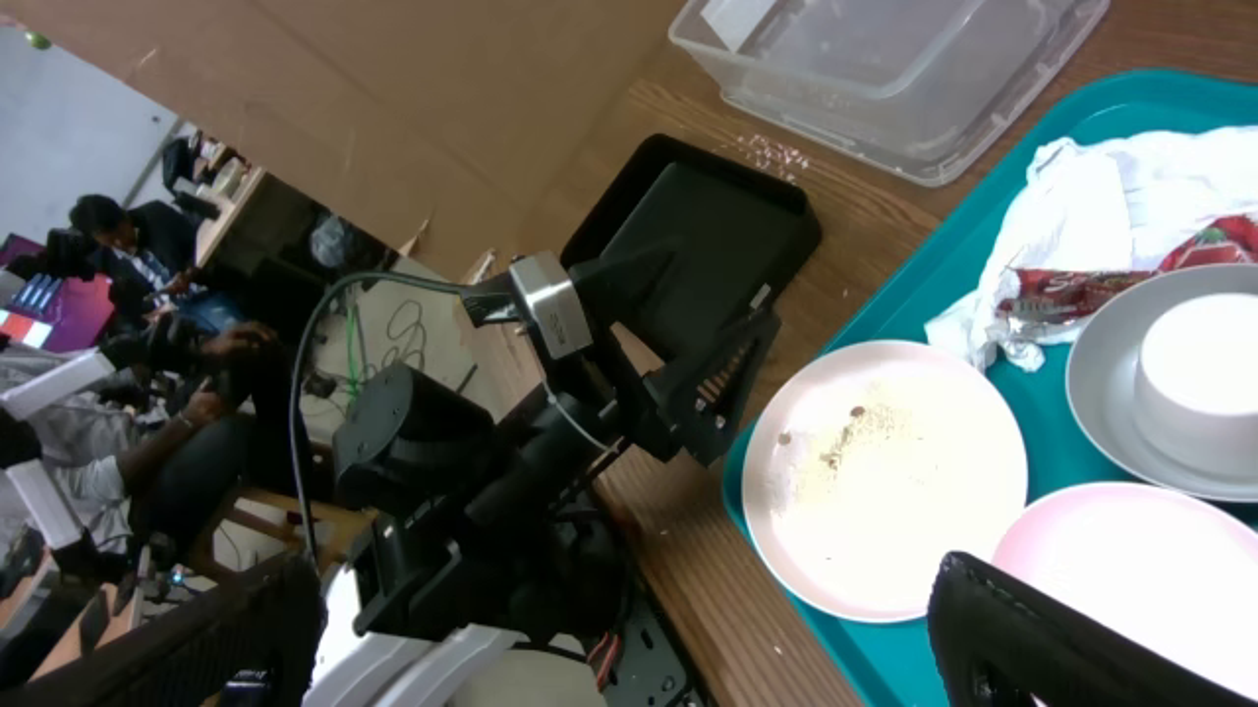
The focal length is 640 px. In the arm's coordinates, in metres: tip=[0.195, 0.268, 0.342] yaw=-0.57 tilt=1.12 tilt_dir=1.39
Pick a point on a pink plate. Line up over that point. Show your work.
Pink plate: pixel (1125, 548)
Going straight down, the gripper lands at: (1038, 698)
Gap right in the picture: about 0.060 m
Gap up in the picture: about 0.066 m
Picture right, in the arm's axes = (cos(yaw), sin(yaw)) = (cos(-0.57), sin(-0.57)) = (0.842, -0.540)
Picture up, in the arm's axes = (-sin(yaw), cos(yaw)) = (0.540, 0.842)
Move = gap right * picture right + gap up * picture up = 0.060 * (0.842, -0.540) + 0.066 * (0.540, 0.842) = (0.086, 0.023) m
New position = tip + move = (0.195, 0.268) + (0.086, 0.023) = (0.281, 0.291) m
Length of the move = sqrt(0.086^2 + 0.023^2) = 0.089 m
Lined up already (within 0.02 m)? 0.089 >= 0.02, so no
